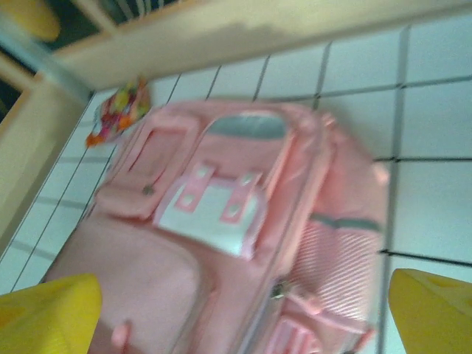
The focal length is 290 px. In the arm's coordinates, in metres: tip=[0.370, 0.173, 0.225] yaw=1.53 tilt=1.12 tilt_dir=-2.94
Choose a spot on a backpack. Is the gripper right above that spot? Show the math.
Backpack: at (221, 221)
Spot straight below the gripper: (346, 338)
Offset right in the image ~ -0.081 m
Offset up in the image ~ 0.095 m
Image right, in the arm's axes = (cos(yaw), sin(yaw)) = (cos(1.53), sin(1.53)) = (0.041, 0.999)
Image up, in the arm's axes = (-sin(yaw), cos(yaw)) = (-0.999, 0.041)
Move = offset right * image right + offset up * image up = -0.081 * (0.041, 0.999) + 0.095 * (-0.999, 0.041) = (-0.098, -0.077) m
Goal = tip + move = (0.370, 0.173) + (-0.098, -0.077) = (0.272, 0.096) m
Distance to move = sqrt((-0.098)**2 + (-0.077)**2) = 0.125 m
Lined up (within 0.02 m)? 0.125 >= 0.02, so no
